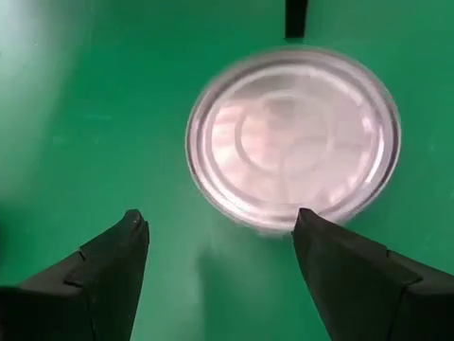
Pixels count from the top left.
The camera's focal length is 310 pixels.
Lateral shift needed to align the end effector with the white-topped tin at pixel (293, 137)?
right by 3.4cm

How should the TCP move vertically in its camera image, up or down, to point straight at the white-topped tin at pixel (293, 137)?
up

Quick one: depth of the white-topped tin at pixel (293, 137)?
about 13.3cm

